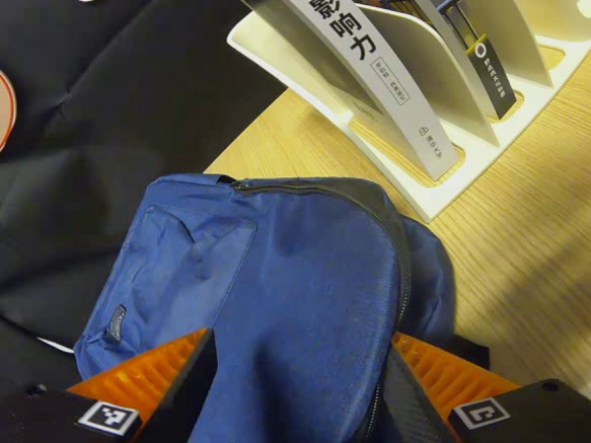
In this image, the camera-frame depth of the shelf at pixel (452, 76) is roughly 18 centimetres.
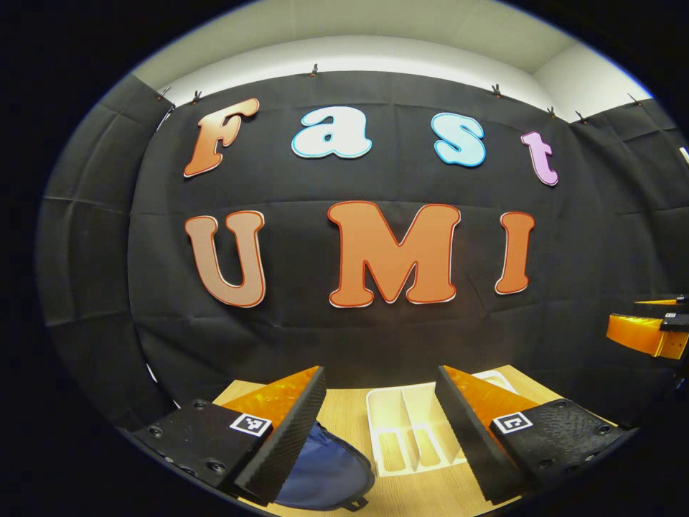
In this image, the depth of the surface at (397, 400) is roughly 48 centimetres.
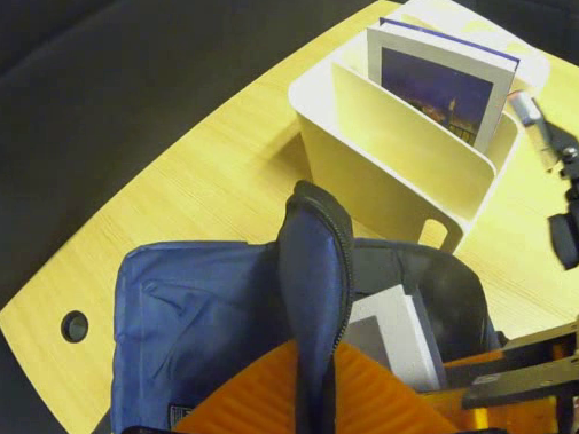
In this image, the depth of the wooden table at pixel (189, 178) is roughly 58 centimetres.
